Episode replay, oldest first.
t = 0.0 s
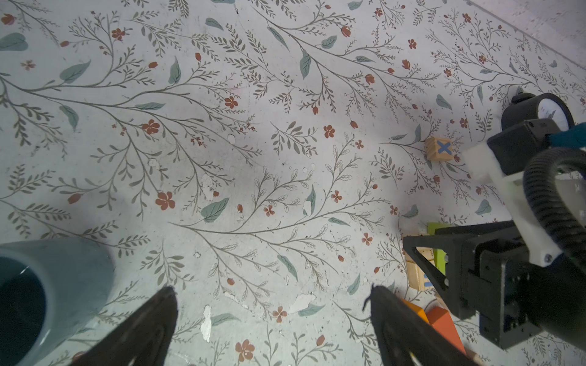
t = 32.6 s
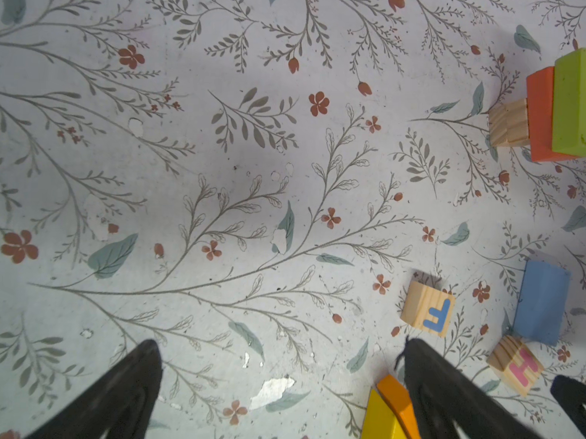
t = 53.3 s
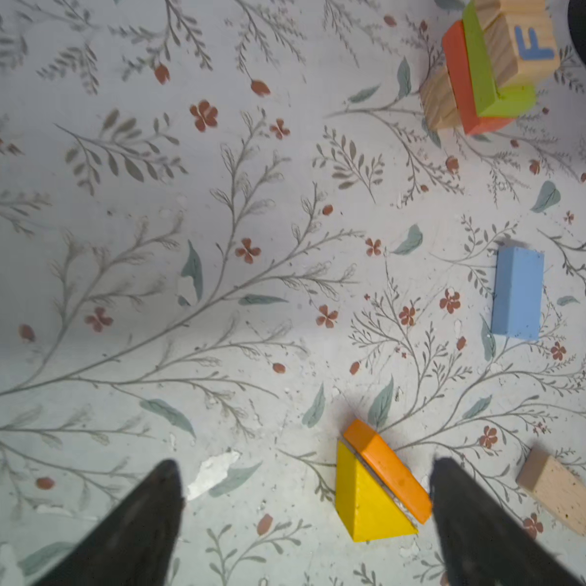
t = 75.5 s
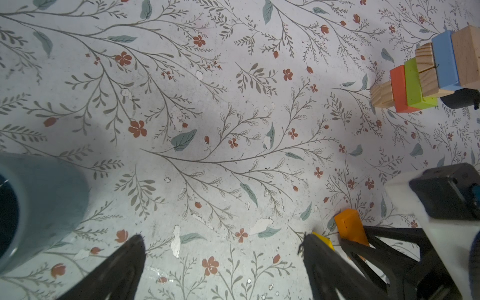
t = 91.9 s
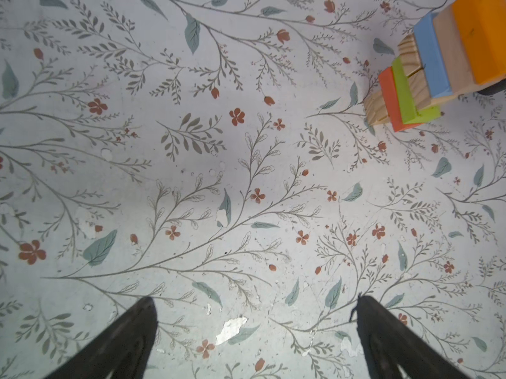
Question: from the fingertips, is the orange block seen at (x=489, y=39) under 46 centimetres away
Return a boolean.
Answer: true

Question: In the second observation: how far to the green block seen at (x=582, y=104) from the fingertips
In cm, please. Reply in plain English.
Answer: That's about 23.0 centimetres.

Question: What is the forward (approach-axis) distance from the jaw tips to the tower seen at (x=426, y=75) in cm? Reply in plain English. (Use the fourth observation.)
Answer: 16.3 centimetres.

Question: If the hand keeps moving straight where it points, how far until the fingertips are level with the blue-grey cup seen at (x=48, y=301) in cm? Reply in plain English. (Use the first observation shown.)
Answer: Around 2.1 centimetres to go.

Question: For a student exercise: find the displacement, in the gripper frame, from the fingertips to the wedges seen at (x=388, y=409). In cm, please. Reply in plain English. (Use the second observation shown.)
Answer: Shift 7.0 centimetres to the right, 10.4 centimetres down and 3.6 centimetres forward.

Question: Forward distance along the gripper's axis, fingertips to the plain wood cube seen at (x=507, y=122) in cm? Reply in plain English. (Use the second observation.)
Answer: Something like 14.9 centimetres.

